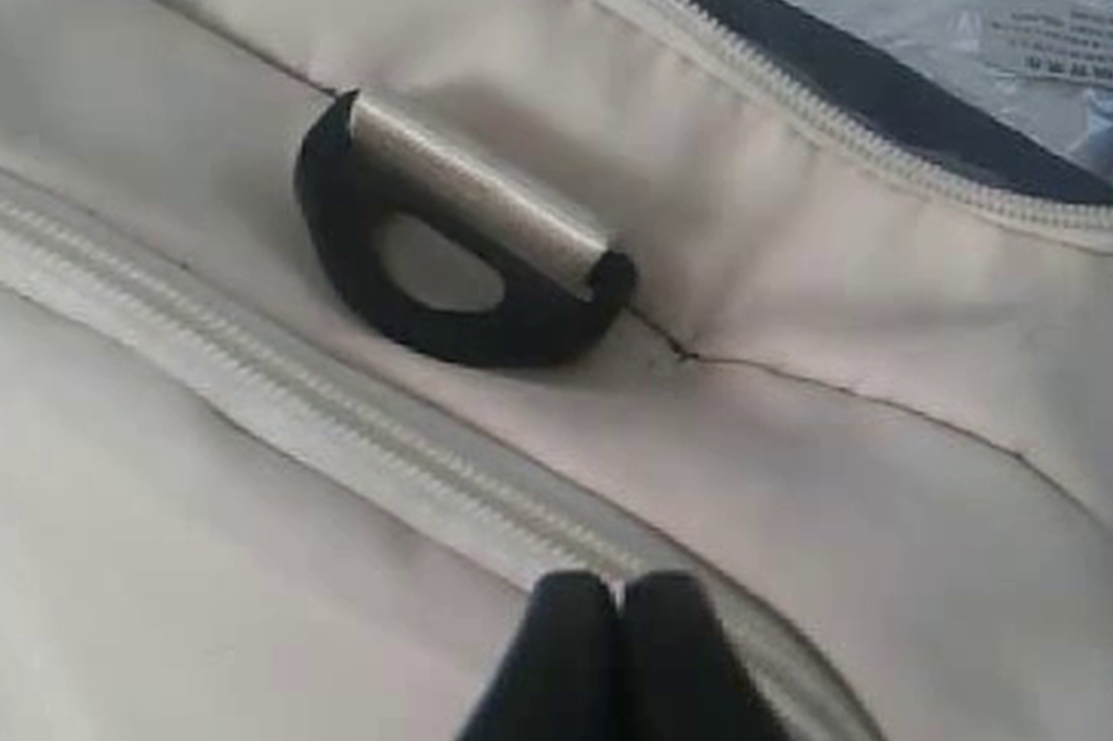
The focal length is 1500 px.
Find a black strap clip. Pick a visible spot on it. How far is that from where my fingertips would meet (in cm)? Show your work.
Where the fingertips would meet: at (619, 683), depth ≈ 12.0 cm
Black strap clip: at (452, 230), depth ≈ 19.8 cm
Forward = object depth - fingertip depth = 19.8 - 12.0 = 7.8 cm
Right of the fingertips ≈ -2.1 cm
Down from the fingertips ≈ -3.9 cm
Total distance = sqrt(forward^2 + right^2 + down^2) = sqrt(7.8^2 + (-2.1)^2 + (-3.9)^2) = 9.0 cm
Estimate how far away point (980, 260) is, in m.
0.21
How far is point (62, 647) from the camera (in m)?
0.28
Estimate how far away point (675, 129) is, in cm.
20.6
